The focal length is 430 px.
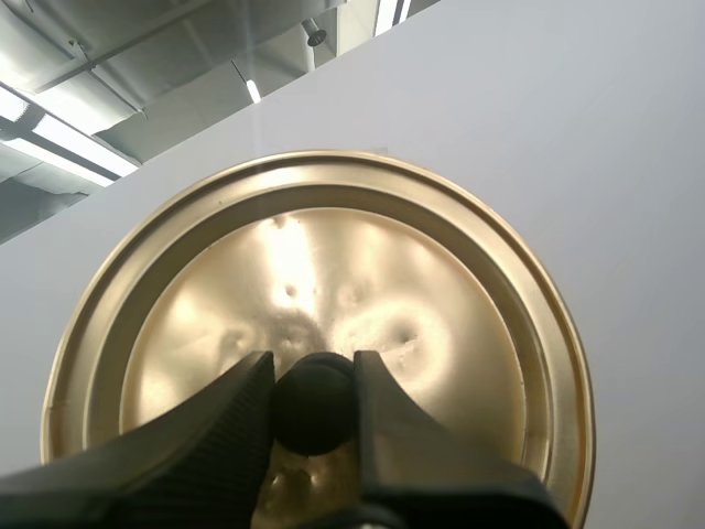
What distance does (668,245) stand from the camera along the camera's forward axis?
0.326 m

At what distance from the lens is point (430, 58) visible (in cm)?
33.6

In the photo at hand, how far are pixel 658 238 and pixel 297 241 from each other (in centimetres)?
30.5

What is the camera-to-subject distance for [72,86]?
0.977 metres

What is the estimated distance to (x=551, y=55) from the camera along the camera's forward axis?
0.342 metres

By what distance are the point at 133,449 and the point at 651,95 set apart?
1.364 ft

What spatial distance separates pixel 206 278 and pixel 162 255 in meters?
0.017

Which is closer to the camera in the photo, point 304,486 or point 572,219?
point 304,486

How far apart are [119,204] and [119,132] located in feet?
3.722

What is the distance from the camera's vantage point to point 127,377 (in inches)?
5.86

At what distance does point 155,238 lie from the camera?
0.149 meters

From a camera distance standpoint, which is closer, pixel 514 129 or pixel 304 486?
pixel 304 486

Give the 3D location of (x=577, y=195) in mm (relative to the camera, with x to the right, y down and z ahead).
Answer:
(168, -48, 326)

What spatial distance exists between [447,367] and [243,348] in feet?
0.225

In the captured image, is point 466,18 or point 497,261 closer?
point 497,261

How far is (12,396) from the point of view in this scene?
0.924 ft

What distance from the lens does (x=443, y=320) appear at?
0.481ft

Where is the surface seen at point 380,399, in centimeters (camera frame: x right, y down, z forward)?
(0.5, 2.8, 8.5)

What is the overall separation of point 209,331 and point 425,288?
0.076 metres

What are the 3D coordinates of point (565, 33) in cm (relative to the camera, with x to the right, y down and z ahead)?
(16.9, -18.3, 34.5)

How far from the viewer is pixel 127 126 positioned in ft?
4.106
